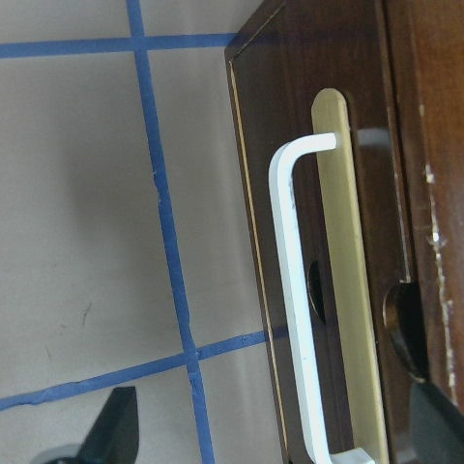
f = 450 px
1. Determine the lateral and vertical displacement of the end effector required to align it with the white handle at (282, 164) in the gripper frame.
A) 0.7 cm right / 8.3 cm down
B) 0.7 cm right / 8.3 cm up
B)
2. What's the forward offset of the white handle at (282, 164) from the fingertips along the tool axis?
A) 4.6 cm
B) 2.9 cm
A)
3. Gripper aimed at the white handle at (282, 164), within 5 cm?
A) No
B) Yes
A)
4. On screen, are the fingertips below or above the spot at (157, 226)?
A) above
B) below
B)
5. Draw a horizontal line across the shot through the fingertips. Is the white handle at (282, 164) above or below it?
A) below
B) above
B)
